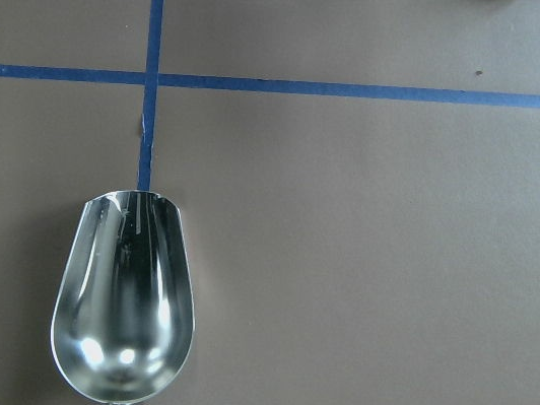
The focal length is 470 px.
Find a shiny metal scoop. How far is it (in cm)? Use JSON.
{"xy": [124, 323], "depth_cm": 33.5}
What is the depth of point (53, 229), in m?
0.37
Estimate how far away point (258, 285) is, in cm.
36.2
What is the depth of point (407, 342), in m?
0.36
